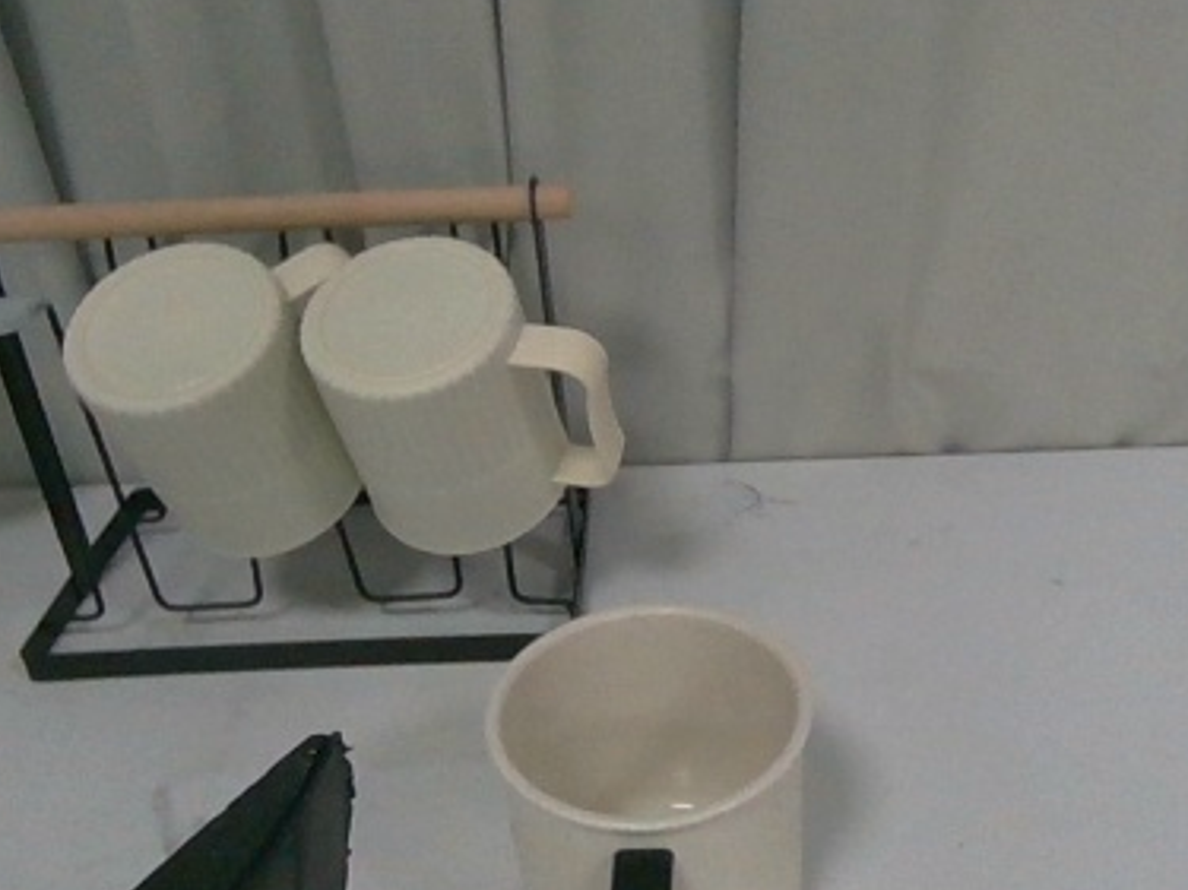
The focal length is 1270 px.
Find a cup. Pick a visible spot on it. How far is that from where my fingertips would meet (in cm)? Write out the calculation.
Where the fingertips would meet: at (809, 742), depth ≈ 10.0 cm
Cup: at (651, 726), depth ≈ 42.0 cm
Forward = object depth - fingertip depth = 42.0 - 10.0 = 32.0 cm
Right of the fingertips ≈ -2.8 cm
Down from the fingertips ≈ 6.7 cm
Distance = sqrt(forward^2 + right^2 + down^2) = sqrt(32.0^2 + (-2.8)^2 + 6.7^2) = 32.8 cm
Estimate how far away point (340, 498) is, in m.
0.460
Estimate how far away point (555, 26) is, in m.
0.481
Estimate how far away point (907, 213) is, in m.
0.537
